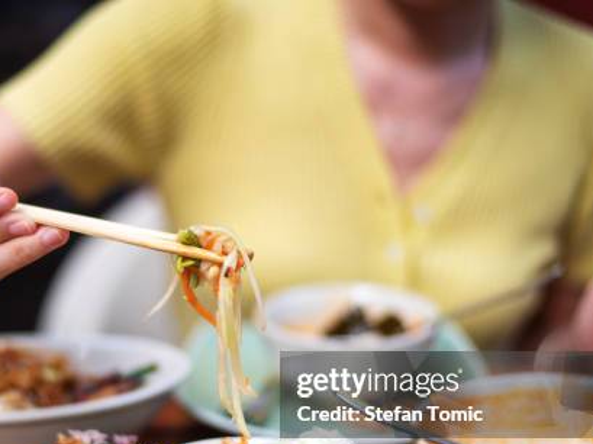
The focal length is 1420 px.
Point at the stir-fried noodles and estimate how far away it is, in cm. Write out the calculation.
Position in the image: (224, 308)
Edge pixels: (206, 227), (244, 436)
Size in the image = sqrt((244 - 206)**2 + (436 - 227)**2) = 212 px
Real size ~ 10.4 cm
Depth = focal length * real size / size in the image = 1420 * 10.4 / 212 = 69.7 cm
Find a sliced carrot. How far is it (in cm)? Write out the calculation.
Position in the image: (193, 298)
Edge pixels: (181, 272), (212, 325)
Size in the image = sqrt((212 - 181)**2 + (325 - 272)**2) = 61 px
Real size ~ 3.0 cm
Depth = focal length * real size / size in the image = 1420 * 3.0 / 61 = 69.8 cm
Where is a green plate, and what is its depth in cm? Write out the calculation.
Position in the image: (268, 375)
Edge pixels: (179, 389), (483, 366)
Size in the image = sqrt((483 - 179)**2 + (389 - 366)**2) = 305 px
Real size ~ 21.5 cm
Depth = focal length * real size / size in the image = 1420 * 21.5 / 305 = 100.1 cm
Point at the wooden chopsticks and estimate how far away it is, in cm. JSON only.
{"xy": [32, 212], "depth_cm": 70.1}
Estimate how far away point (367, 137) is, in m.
1.161
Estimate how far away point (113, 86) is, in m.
1.137
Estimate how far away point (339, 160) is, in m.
1.168
